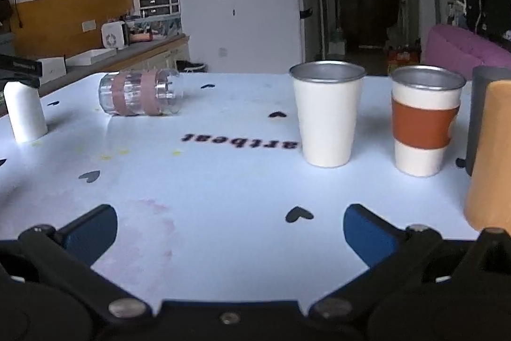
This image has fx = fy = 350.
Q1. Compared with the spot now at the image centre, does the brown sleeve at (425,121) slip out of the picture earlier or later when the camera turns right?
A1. Later

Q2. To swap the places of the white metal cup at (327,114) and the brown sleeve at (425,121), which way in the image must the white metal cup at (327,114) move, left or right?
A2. Right

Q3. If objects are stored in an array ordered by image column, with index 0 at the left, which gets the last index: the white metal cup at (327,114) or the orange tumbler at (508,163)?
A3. The orange tumbler

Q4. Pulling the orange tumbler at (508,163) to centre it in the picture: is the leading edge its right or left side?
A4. Left

